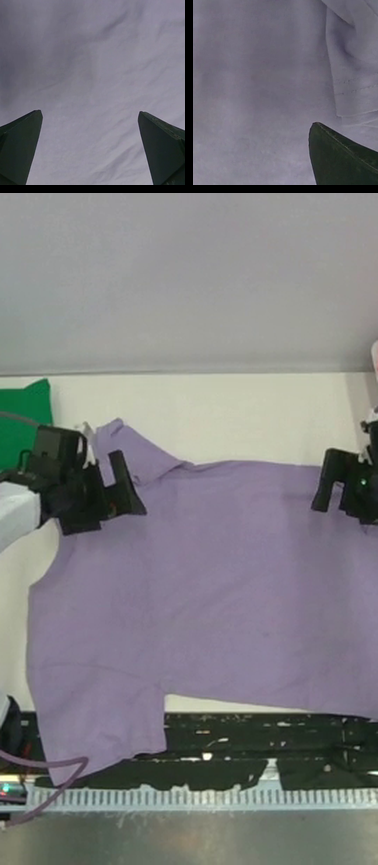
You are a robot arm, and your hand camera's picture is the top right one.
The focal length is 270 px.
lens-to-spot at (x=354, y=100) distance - 0.19 metres
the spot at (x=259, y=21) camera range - 0.17 metres
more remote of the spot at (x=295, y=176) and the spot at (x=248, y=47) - the spot at (x=295, y=176)
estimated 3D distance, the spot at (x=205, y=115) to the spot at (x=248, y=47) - 0.06 metres
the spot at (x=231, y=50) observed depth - 0.18 metres
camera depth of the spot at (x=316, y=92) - 0.19 metres
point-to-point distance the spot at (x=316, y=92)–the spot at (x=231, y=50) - 0.06 metres
